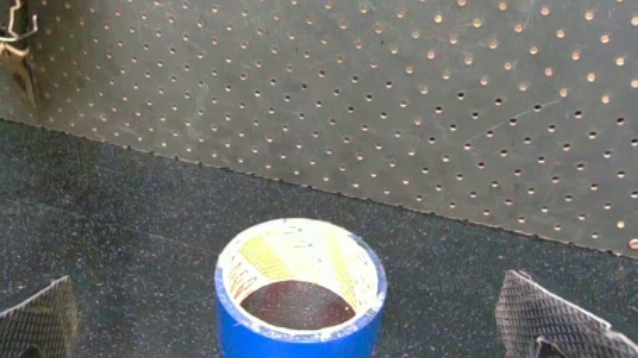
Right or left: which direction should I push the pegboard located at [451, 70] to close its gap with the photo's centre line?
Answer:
left
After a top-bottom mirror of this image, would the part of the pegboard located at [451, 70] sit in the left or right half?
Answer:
right
